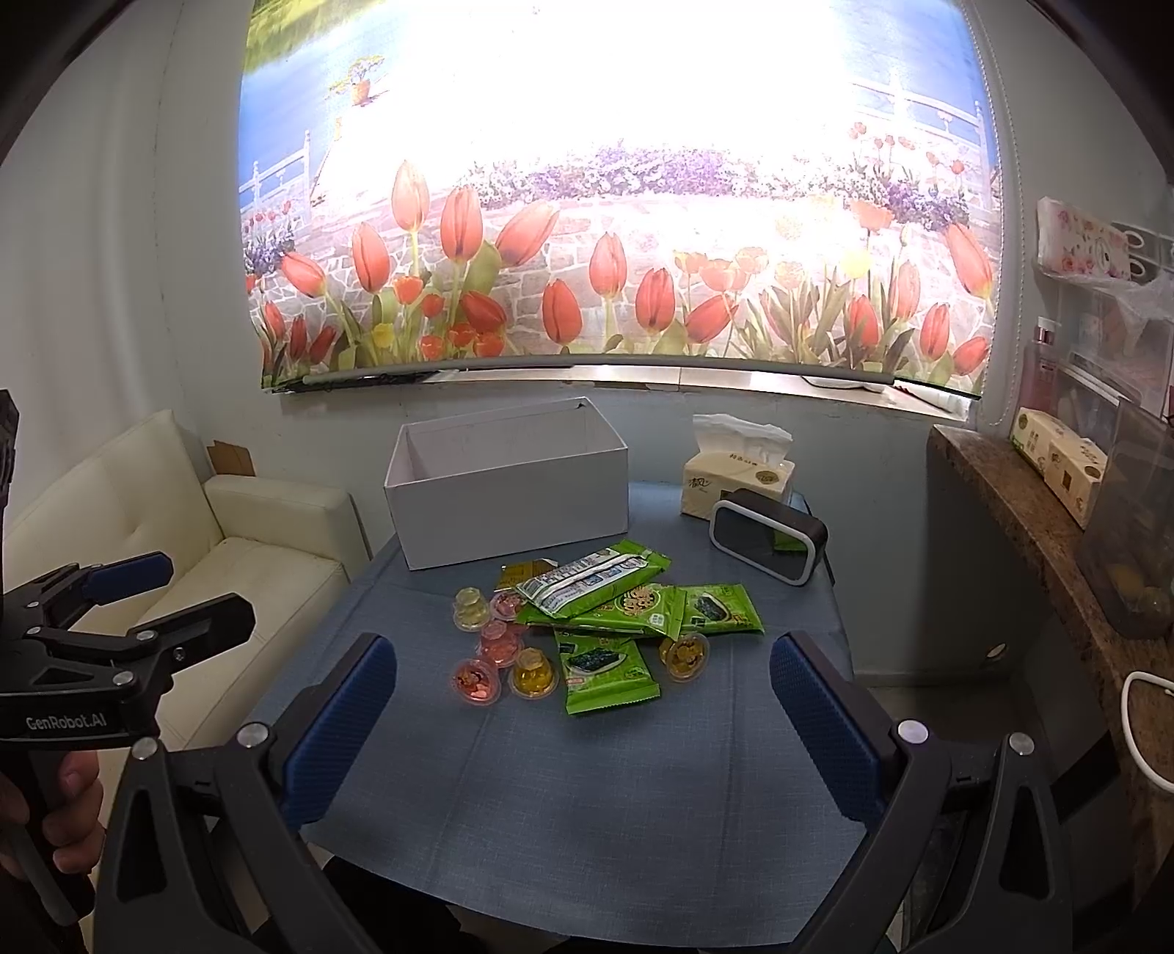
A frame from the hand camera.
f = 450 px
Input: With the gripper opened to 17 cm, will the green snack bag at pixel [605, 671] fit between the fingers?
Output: yes
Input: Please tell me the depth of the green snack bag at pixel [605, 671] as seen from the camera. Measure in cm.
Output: approx. 37 cm
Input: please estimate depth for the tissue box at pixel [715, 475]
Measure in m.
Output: approx. 0.55 m
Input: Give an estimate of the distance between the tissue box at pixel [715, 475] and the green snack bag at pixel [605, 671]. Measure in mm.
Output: approx. 297 mm
